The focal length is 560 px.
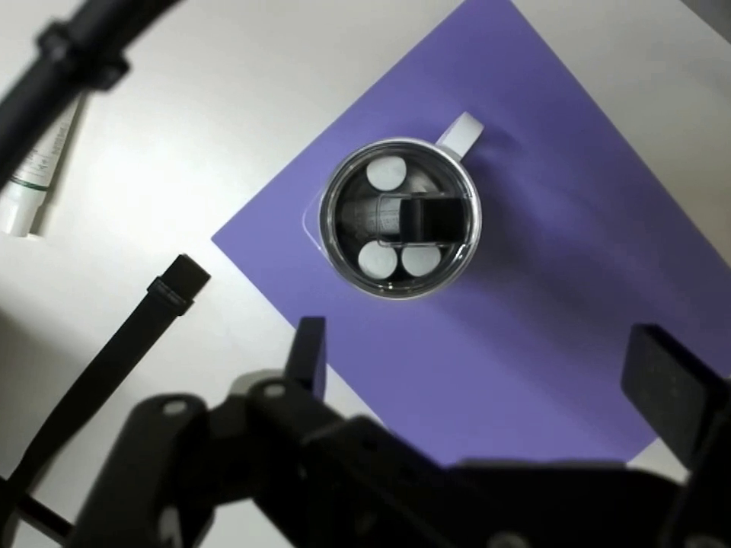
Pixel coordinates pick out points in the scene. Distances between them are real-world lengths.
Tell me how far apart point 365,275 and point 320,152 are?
0.120 metres

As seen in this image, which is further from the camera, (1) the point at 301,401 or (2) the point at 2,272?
(2) the point at 2,272

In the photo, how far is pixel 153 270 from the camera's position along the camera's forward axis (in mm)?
398

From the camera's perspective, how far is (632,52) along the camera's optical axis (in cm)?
37.7

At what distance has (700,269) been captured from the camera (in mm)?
396

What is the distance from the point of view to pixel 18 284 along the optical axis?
1.310 ft

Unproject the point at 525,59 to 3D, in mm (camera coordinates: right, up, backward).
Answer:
(108, 145, -377)

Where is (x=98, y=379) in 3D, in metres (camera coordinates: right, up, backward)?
(-0.193, -0.077, -0.408)

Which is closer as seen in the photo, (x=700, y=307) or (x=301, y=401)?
(x=301, y=401)

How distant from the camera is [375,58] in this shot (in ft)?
1.236

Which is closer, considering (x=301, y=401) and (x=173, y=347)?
(x=301, y=401)

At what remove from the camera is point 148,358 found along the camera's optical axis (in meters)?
0.407

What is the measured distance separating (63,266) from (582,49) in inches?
15.30

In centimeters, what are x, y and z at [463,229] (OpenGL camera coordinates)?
(5.2, 2.4, -29.5)

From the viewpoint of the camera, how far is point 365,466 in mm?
86

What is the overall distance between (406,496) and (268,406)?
1.59 inches

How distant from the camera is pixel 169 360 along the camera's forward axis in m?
0.407

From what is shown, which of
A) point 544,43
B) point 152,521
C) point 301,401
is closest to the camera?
point 152,521

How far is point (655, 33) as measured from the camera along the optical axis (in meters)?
0.375

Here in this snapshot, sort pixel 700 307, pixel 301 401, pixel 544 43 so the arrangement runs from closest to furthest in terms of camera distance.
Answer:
pixel 301 401, pixel 544 43, pixel 700 307

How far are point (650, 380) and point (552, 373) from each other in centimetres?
27.3

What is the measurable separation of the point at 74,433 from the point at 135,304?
0.354 feet

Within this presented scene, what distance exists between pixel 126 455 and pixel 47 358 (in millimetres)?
366
